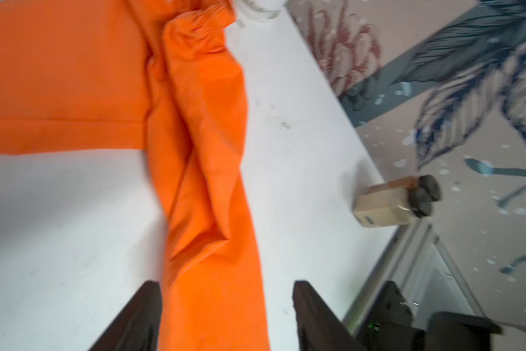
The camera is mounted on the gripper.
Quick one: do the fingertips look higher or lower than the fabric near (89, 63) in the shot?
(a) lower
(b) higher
(a)
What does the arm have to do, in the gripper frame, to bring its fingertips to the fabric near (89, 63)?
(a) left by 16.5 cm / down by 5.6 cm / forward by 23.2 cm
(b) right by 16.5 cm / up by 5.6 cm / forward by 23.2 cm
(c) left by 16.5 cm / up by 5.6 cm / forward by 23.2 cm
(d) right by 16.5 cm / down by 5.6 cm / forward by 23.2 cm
(c)
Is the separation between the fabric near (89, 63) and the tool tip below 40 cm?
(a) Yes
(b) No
(a)
